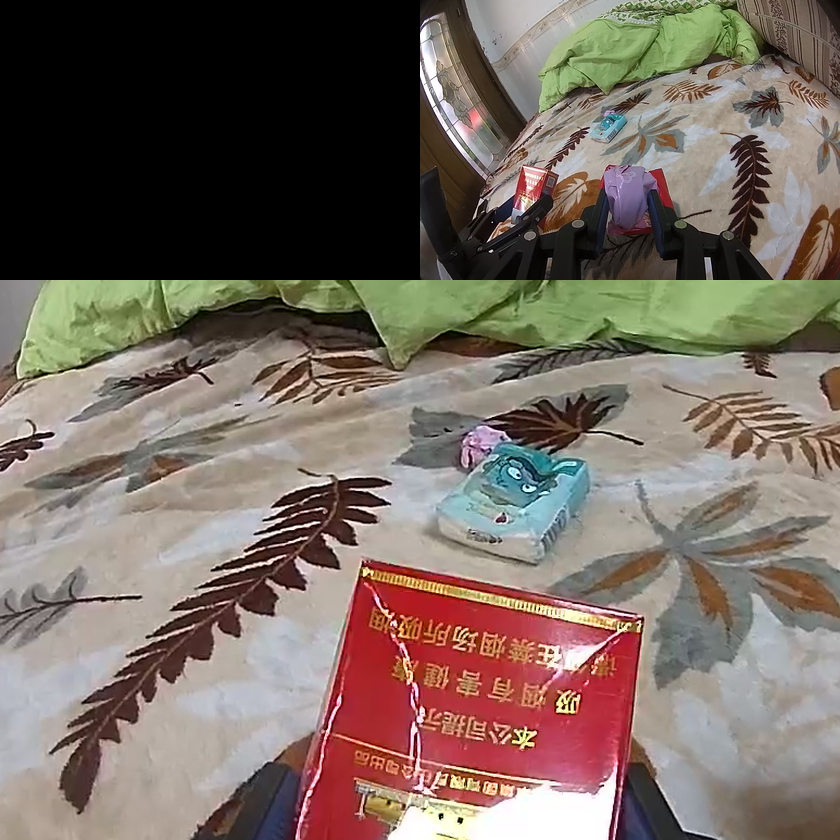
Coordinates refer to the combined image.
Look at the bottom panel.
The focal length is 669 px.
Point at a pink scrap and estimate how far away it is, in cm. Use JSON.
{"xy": [483, 441], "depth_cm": 36.5}
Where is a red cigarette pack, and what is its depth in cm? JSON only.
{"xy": [476, 750], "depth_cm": 10.9}
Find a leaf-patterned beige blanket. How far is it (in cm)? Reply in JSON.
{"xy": [25, 664], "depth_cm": 25.2}
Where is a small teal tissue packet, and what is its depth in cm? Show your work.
Location: (514, 496)
Edges: (457, 486), (573, 517)
Size in pixels = sqrt((573 - 457)^2 + (517 - 486)^2) = 120 px
True size ≈ 5.8 cm
Distance = focal length * true size / size in pixels = 669 * 5.8 / 120 = 32.3 cm
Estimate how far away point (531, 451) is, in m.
0.349
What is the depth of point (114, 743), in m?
0.215
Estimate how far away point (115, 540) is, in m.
0.331
